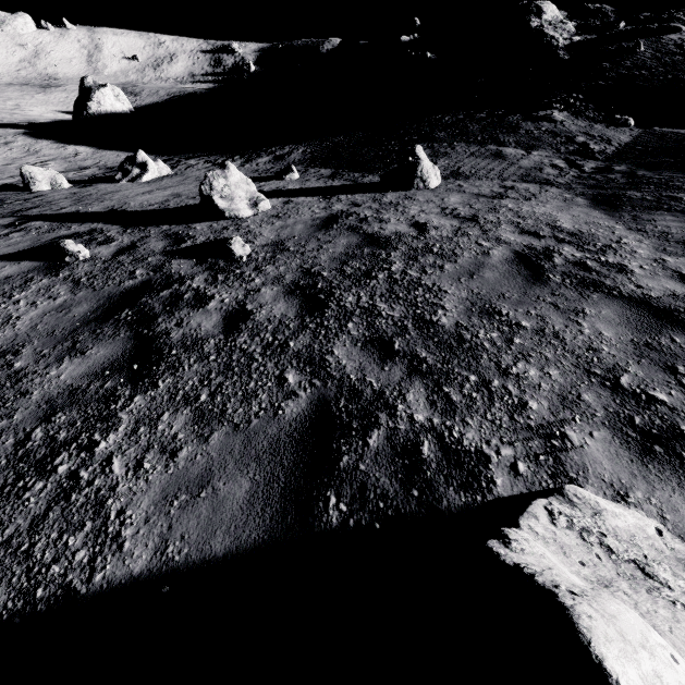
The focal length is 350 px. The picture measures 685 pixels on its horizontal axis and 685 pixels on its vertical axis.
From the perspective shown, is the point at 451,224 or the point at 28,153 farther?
the point at 28,153

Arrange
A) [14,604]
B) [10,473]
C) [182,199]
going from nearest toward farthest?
1. [14,604]
2. [10,473]
3. [182,199]

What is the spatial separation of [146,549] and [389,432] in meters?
1.90

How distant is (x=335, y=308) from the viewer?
14.8ft

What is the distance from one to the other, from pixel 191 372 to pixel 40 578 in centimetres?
193

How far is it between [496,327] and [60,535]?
4237mm

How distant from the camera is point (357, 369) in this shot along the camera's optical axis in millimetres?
3541

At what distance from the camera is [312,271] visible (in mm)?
5471

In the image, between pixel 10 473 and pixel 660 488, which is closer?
pixel 660 488

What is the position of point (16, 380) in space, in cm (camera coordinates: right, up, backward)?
(-358, -42, -386)

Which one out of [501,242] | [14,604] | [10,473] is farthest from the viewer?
[501,242]

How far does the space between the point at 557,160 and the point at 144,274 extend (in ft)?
40.9

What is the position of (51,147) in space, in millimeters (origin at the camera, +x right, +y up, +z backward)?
(-20589, 13809, -24759)

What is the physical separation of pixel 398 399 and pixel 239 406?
1.49 metres

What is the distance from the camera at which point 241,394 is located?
11.2 ft

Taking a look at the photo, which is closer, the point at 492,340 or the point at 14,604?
the point at 14,604

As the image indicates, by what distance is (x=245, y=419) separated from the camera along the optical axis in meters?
3.16

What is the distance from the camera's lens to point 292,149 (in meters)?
18.7

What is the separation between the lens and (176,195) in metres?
11.1

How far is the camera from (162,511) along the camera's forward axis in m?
2.56

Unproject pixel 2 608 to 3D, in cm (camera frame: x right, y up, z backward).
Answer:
(-208, -163, -215)

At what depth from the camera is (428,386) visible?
3263mm

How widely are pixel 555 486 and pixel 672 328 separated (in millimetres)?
2571
